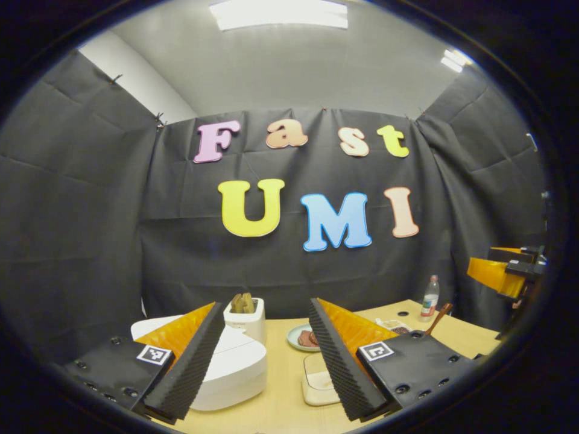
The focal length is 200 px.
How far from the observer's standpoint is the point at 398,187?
0.994 m

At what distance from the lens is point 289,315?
0.900 m

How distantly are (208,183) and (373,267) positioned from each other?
1084 millimetres

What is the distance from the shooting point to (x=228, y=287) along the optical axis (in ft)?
2.986

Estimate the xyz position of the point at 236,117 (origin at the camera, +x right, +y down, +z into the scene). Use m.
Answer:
(-0.360, -0.838, 1.209)

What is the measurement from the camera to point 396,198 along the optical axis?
3.216 feet

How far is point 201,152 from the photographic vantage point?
113.3 cm

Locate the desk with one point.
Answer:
(285, 404)

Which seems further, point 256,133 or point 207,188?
point 256,133

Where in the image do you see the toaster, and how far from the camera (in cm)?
[245,319], 53.2 cm

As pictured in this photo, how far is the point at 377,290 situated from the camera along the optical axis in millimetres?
908

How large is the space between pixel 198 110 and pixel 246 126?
8.363 ft

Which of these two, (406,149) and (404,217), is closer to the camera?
(404,217)

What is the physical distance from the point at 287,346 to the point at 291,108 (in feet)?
5.266

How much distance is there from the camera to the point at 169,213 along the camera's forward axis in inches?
39.49

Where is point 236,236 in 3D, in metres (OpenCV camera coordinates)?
(-0.277, 0.117, 0.972)

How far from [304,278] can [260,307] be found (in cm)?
35.6

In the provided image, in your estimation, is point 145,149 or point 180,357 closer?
point 180,357

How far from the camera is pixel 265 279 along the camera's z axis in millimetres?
930
